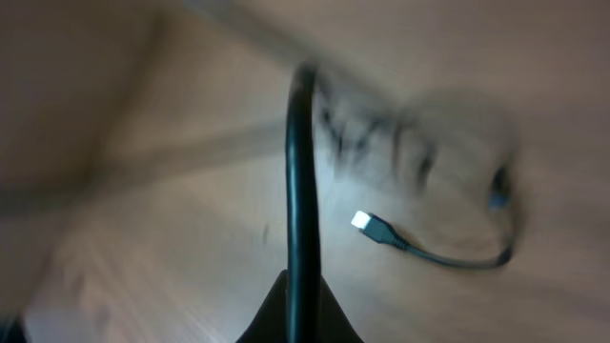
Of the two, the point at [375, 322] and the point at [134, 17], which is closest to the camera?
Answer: point at [375, 322]
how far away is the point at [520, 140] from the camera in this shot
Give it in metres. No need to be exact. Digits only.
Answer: 0.26
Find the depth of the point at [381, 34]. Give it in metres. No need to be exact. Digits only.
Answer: 0.38
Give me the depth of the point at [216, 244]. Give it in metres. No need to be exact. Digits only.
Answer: 0.42
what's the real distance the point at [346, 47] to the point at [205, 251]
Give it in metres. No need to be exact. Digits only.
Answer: 0.34
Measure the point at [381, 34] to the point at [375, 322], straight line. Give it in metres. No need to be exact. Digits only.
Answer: 0.33
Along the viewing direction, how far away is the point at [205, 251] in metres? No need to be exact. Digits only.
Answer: 0.43
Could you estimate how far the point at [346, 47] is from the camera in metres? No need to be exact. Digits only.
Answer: 0.41
